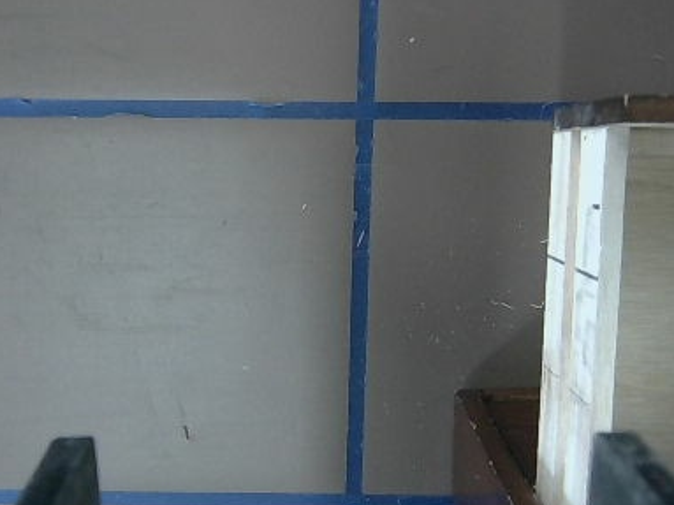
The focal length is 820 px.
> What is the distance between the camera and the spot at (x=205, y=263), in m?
Roughly 0.469 m.
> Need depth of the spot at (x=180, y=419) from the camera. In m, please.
The depth is 0.488 m.
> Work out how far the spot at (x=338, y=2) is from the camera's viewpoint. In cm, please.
The camera is 44.3 cm from the spot at (x=338, y=2).
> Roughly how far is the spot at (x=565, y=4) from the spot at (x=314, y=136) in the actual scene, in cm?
Roughly 15.2 cm.
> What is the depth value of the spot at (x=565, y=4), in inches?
Maybe 17.7 in.
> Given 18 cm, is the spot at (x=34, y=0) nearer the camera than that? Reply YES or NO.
NO
